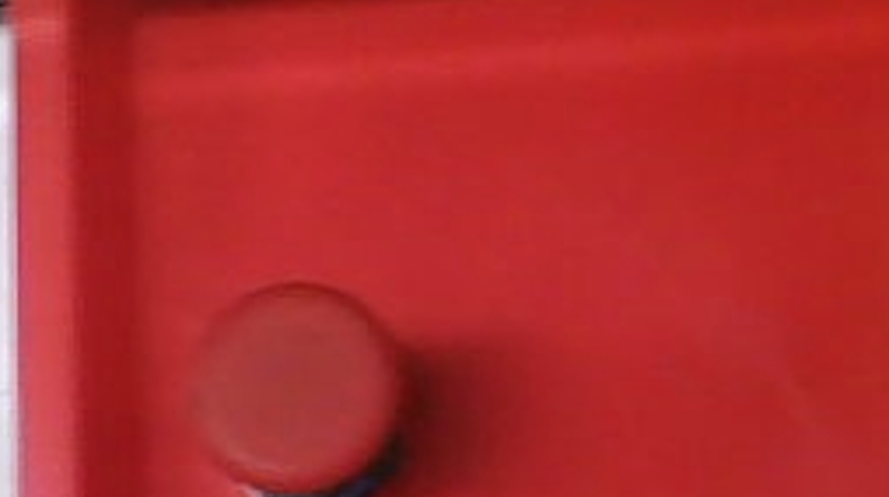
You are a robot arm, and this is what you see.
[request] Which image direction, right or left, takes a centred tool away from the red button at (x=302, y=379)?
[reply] right
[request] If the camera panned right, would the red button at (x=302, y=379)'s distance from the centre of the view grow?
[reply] yes
